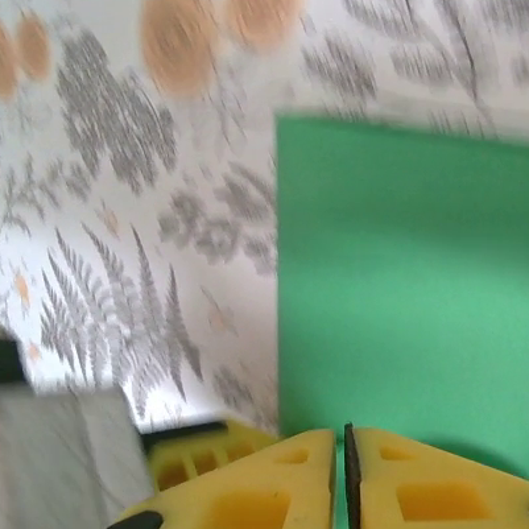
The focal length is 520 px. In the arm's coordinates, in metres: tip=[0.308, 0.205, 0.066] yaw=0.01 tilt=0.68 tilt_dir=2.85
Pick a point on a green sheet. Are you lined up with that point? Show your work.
Green sheet: at (455, 271)
Where the gripper would land if lowered straight down: (470, 345)
Gap right in the image ~ -0.005 m
Gap up in the image ~ 0.020 m
Image right, in the arm's axes = (cos(yaw), sin(yaw)) = (cos(0.01), sin(0.01)) = (1.000, 0.010)
Image up, in the arm's axes = (-sin(yaw), cos(yaw)) = (-0.010, 1.000)
Move = gap right * image right + gap up * image up = -0.005 * (1.000, 0.010) + 0.020 * (-0.010, 1.000) = (-0.005, 0.020) m
Goal = tip + move = (0.308, 0.205) + (-0.005, 0.020) = (0.303, 0.225) m
Length of the move = sqrt((-0.005)**2 + 0.020**2) = 0.021 m
Lined up (within 0.02 m)? 0.021 >= 0.02, so no
